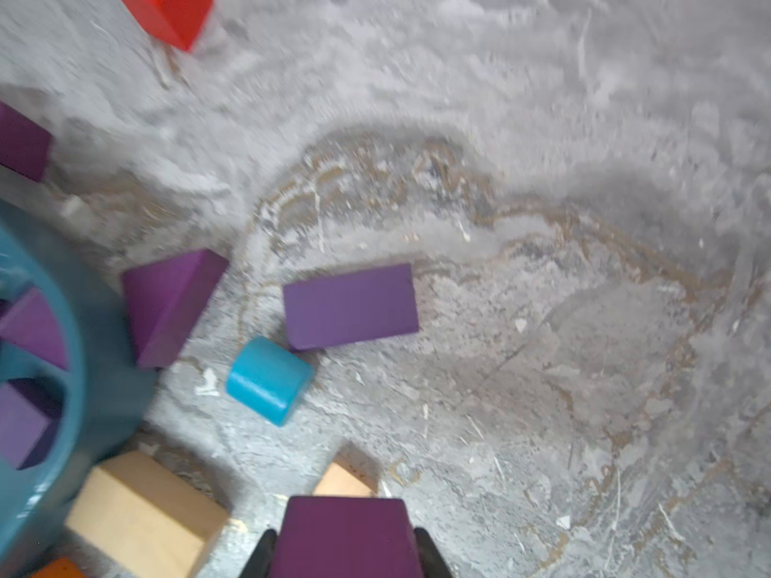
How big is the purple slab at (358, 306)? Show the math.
Actual size ≈ 5.9 cm
Endpoints: (285, 318), (414, 297)
Apparent size = √((414 - 285)² + (318 - 297)²) = 131 px
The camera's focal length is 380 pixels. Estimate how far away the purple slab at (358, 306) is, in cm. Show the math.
Distance from the camera = focal length × actual size / apparent size = 380 × 5.9 / 131 = 17.1 cm
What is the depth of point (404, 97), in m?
0.188
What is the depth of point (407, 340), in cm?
18.4
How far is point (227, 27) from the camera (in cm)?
20.0
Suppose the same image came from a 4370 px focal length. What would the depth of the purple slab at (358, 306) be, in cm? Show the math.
Distance from the camera = focal length × actual size / apparent size = 4370 × 5.9 / 131 = 196.8 cm
